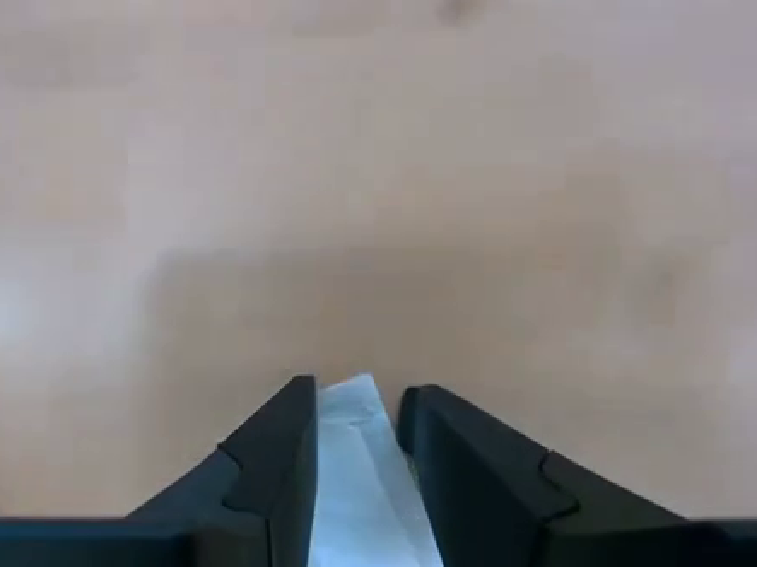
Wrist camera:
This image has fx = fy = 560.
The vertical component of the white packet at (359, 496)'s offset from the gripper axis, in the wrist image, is 1.7cm down.
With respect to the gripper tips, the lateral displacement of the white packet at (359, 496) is 0.3cm left.
